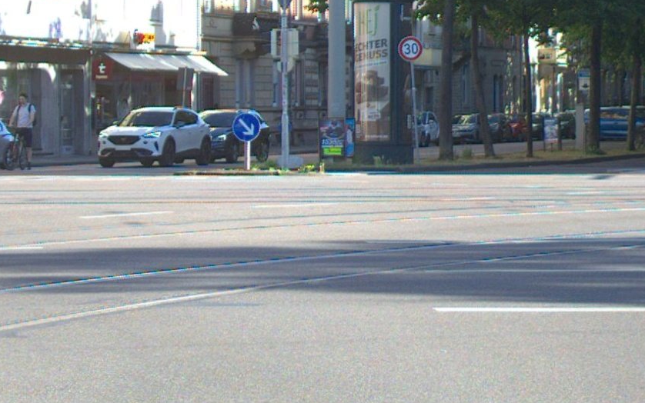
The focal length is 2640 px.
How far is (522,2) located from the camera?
250 feet

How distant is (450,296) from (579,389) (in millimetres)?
5273

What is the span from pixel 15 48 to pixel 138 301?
63.2 m

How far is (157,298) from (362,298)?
138 centimetres

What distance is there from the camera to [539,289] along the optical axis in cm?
1888

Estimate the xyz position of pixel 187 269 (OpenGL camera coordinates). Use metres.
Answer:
(-1.04, -0.52, -20.39)

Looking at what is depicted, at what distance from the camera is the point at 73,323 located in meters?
15.7

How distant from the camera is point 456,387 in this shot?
12.8 m

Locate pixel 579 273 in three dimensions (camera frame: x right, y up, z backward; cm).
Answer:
(195, -54, -1996)

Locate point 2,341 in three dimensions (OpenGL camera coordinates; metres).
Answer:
(-1.78, -0.78, -14.73)

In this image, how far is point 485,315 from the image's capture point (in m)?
16.6

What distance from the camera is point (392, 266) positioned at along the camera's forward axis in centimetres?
2062

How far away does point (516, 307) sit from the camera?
56.8ft

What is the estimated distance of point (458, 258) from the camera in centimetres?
2155

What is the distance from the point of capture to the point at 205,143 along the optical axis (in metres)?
66.9
